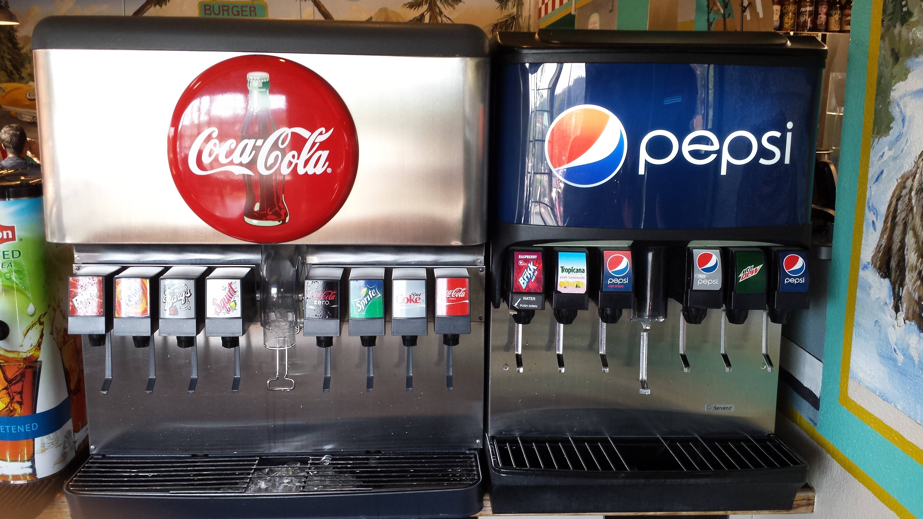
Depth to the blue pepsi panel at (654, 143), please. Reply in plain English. 128 centimetres from the camera.
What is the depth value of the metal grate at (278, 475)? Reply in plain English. 137 centimetres.
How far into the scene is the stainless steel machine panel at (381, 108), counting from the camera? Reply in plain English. 129 centimetres from the camera.
